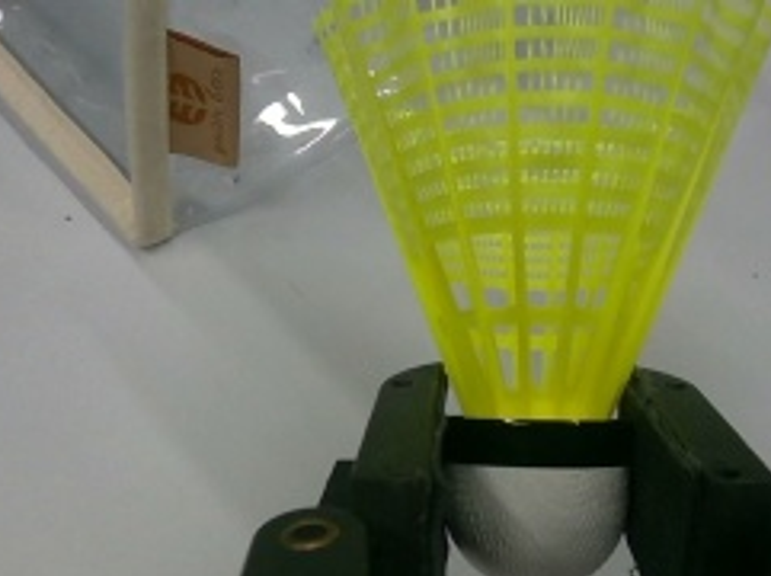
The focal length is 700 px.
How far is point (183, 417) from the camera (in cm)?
17.7
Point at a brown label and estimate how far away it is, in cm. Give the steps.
Location: (199, 97)
Edge pixels: (203, 43), (203, 158)
Size in the image = 158 − 43 = 115 px
Actual size ≈ 2.9 cm
Depth = focal length × actual size / size in the image = 700 × 2.9 / 115 = 17.7 cm
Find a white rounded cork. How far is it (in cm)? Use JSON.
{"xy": [535, 520], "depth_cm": 8.8}
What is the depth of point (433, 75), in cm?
8.0
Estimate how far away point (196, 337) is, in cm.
18.6
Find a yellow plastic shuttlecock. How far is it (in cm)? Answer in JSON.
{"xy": [542, 206], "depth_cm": 8.2}
